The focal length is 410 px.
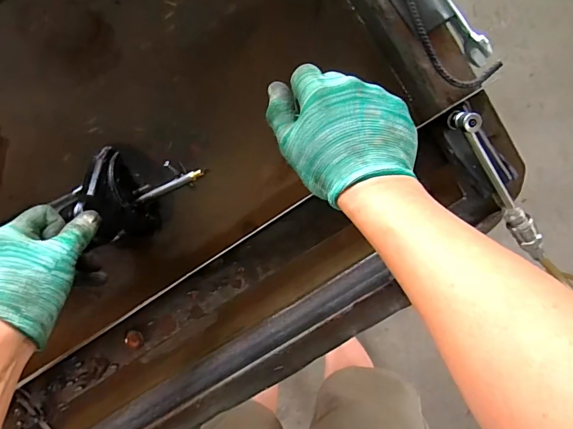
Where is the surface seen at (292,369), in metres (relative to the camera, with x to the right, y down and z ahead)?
(0.007, 0.168, 0.455)

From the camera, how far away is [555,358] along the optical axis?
0.189 meters

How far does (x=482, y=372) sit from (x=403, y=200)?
0.116m

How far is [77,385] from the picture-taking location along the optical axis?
44.4 cm

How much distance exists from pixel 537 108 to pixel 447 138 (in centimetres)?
95.9

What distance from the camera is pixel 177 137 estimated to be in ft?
1.902

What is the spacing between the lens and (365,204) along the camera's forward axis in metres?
0.296

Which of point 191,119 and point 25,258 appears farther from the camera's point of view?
point 191,119

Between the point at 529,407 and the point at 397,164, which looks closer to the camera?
the point at 529,407

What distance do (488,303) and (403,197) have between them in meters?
0.093

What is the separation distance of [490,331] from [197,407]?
0.343m

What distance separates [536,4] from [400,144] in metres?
1.097

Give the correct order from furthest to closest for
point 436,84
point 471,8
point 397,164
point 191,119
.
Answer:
point 471,8 > point 191,119 > point 436,84 > point 397,164

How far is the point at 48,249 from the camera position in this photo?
0.368 metres

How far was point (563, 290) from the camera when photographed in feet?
0.725

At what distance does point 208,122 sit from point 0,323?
13.81 inches

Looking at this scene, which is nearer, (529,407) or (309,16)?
(529,407)

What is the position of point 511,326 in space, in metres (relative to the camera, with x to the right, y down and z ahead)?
(0.112, 0.055, 0.206)

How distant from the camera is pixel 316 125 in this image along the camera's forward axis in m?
0.323

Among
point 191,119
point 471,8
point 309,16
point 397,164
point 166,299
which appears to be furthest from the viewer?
point 471,8

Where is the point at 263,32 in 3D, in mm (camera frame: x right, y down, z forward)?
(-32, -247, 537)

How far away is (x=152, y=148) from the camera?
580 millimetres

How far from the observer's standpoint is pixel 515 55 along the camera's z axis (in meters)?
1.003
